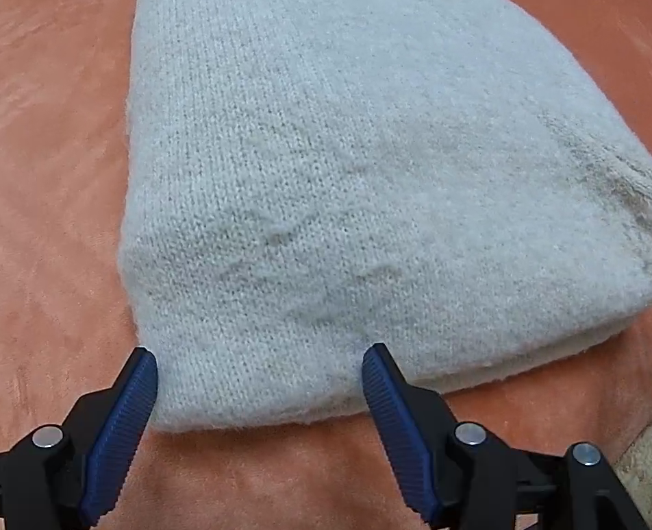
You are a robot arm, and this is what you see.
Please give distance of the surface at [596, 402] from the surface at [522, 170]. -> 135 millimeters
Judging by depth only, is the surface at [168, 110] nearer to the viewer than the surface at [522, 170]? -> Yes
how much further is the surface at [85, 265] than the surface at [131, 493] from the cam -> 34 millimeters
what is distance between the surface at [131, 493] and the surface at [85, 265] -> 104 millimeters
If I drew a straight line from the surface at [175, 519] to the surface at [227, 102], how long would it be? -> 158 millimeters
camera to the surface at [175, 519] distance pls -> 135 millimeters
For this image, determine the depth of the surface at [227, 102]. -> 134 millimeters
